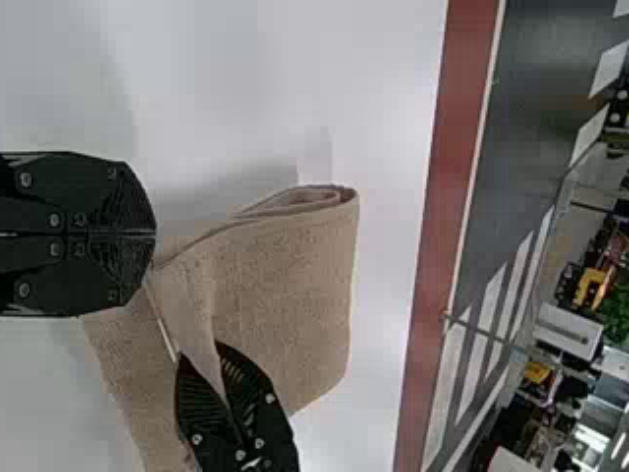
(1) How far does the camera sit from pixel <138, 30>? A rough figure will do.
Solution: 0.2 meters
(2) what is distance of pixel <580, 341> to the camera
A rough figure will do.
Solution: 6.8 meters
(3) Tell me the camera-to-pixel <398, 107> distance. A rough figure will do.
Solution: 0.4 meters
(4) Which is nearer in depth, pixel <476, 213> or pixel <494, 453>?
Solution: Pixel <476, 213>
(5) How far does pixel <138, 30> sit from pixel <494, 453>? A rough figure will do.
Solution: 9.4 meters
